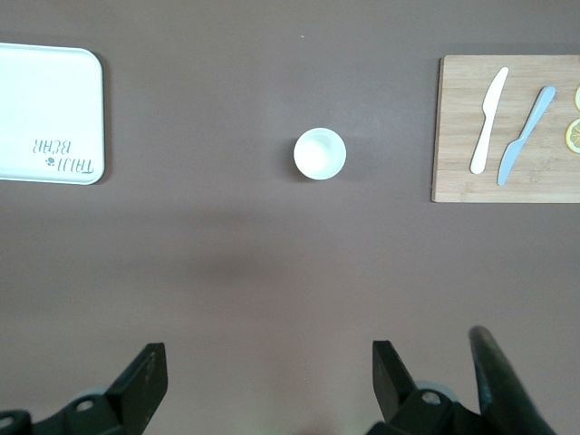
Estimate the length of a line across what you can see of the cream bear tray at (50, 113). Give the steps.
Real size ≈ 22.4 cm
Opposite edges: (53, 46), (53, 182)
Apparent size = 182 − 46 = 136 px
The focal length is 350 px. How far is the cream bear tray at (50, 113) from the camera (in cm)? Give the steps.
Distance = focal length × real size / apparent size = 350 × 22.4 / 136 = 57.6 cm
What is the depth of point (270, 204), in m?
0.61
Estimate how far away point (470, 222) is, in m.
0.61
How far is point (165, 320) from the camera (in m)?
0.65
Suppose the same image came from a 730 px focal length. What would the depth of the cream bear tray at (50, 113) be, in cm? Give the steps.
Distance = focal length × real size / apparent size = 730 × 22.4 / 136 = 120.2 cm
